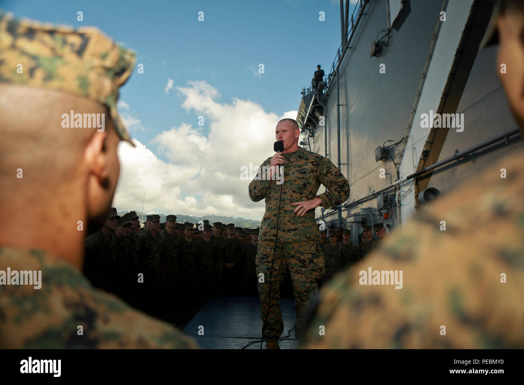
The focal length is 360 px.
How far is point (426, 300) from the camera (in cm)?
78.9
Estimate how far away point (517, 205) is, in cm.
78.8
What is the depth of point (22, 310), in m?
0.88
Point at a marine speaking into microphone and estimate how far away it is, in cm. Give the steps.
Position in the image: (292, 225)
Endpoints: (277, 348), (296, 123)
Span in pixels = sqrt((296 - 277)**2 + (348 - 123)**2) = 226 px
Physical span ~ 178.0 cm
Distance = focal length * physical span / span in pixels = 360 * 178.0 / 226 = 283.5 cm
